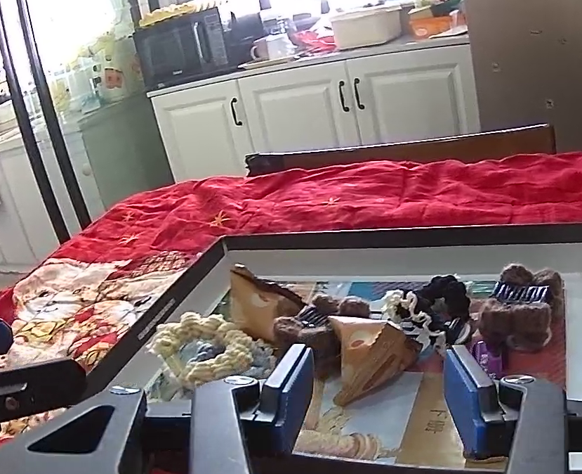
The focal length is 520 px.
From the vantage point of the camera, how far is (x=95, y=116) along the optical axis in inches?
83.17

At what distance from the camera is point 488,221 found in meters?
0.440

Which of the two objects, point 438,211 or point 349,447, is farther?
point 438,211

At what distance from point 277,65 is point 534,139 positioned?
1416 millimetres

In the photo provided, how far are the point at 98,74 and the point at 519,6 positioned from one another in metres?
1.733

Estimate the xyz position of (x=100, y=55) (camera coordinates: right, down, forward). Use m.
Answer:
(-0.856, -0.771, 2.091)

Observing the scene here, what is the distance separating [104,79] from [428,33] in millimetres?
1379

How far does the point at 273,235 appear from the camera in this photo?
43.8 cm

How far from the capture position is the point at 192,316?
34.1 centimetres

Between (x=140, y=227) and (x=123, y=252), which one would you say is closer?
(x=123, y=252)

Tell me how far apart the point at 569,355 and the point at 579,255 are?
96mm

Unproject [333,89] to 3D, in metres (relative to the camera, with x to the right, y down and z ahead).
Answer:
(0.142, -0.524, 1.816)

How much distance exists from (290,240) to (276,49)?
169.1cm

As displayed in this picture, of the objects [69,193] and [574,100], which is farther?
[69,193]

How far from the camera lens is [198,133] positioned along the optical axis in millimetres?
2139

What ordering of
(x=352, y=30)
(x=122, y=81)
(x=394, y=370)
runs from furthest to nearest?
(x=122, y=81) → (x=352, y=30) → (x=394, y=370)

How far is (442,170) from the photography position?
0.566m

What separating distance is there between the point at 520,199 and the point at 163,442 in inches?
18.23

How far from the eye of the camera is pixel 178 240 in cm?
58.3

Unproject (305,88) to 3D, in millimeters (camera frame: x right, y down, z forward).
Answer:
(45, -539, 1855)

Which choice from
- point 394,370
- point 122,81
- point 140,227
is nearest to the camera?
point 394,370

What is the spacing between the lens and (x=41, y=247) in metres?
2.604

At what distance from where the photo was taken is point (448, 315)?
31.5cm
